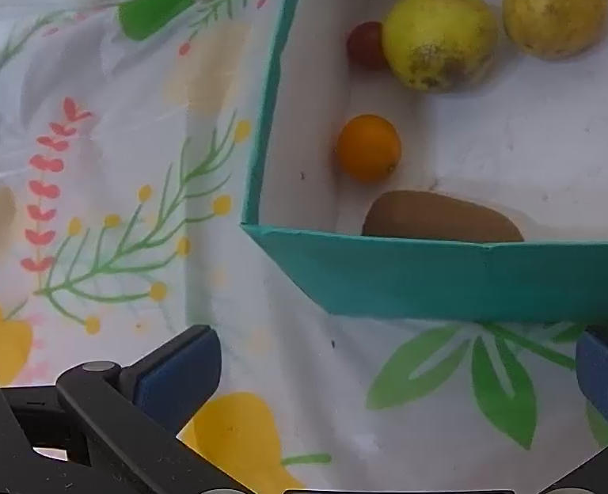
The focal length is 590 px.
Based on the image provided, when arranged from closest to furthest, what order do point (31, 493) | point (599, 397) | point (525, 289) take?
point (31, 493), point (599, 397), point (525, 289)

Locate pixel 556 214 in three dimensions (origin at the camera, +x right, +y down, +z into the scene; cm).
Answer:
(12.2, -1.5, 26.7)

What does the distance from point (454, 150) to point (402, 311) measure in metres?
0.09

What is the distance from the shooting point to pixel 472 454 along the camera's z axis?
9.58 inches

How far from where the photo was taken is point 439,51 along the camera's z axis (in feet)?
0.86

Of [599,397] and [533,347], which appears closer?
[599,397]

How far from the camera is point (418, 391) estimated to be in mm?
260

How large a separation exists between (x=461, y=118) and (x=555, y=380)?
144 millimetres

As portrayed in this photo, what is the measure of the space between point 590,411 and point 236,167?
222mm

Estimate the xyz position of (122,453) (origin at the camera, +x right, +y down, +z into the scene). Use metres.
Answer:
(-0.026, 0.029, 0.076)

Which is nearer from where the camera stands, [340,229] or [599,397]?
[599,397]

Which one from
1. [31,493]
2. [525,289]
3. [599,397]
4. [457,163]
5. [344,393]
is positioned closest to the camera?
[31,493]

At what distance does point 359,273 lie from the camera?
208mm

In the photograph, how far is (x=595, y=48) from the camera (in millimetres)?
291

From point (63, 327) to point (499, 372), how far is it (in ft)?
0.79

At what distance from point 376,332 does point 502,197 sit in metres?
0.09

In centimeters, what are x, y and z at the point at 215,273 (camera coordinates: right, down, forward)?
(-4.6, 1.4, 30.8)

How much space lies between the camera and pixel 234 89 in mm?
347

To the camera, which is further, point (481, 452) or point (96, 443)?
point (481, 452)

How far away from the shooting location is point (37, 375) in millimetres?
320

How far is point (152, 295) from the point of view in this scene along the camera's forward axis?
1.035ft

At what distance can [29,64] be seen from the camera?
0.38m
